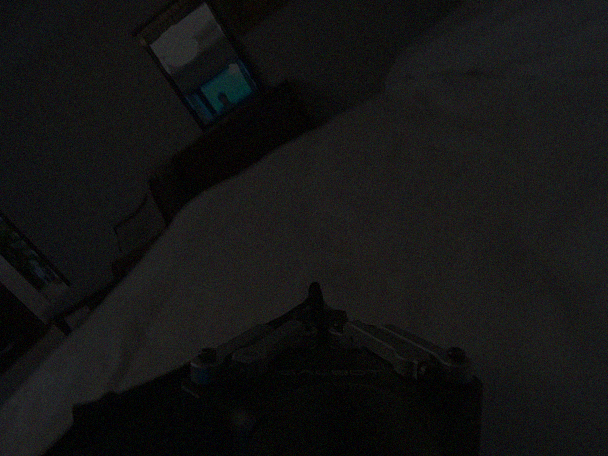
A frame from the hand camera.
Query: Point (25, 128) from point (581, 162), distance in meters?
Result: About 4.354 metres apart.
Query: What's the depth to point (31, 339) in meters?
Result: Roughly 4.266 metres.
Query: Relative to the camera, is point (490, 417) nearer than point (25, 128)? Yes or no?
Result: Yes
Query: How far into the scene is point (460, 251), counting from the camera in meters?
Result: Maybe 0.331 metres.
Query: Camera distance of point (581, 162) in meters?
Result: It's roughly 0.326 metres from the lens.
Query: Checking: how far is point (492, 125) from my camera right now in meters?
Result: 0.498 metres, roughly.
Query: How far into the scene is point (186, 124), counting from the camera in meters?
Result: It's roughly 3.441 metres from the lens.
